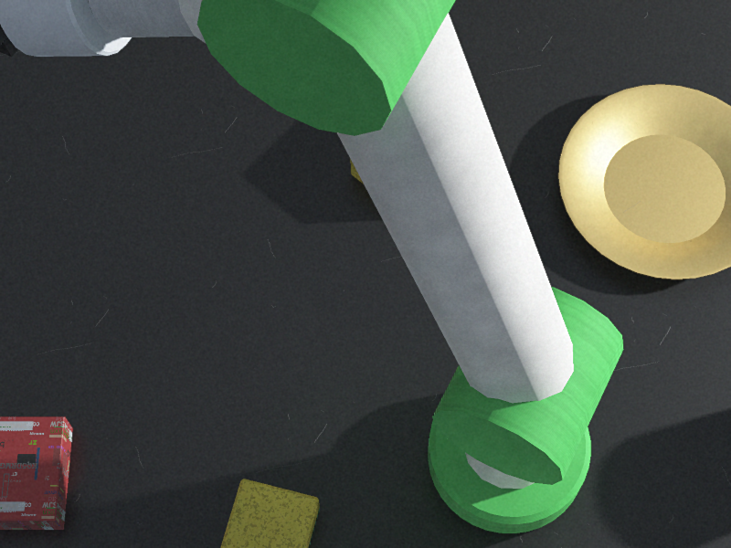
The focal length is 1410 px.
Euclidean the plate at <652, 180>–point <330, 361>: 285 millimeters.
point <715, 142> camera range: 1082 millimeters.
more distant of the plate at <652, 180> / point <11, 3>: The plate at <652, 180>.
3D distance between point <0, 17> and point <560, 429>: 379 millimeters.
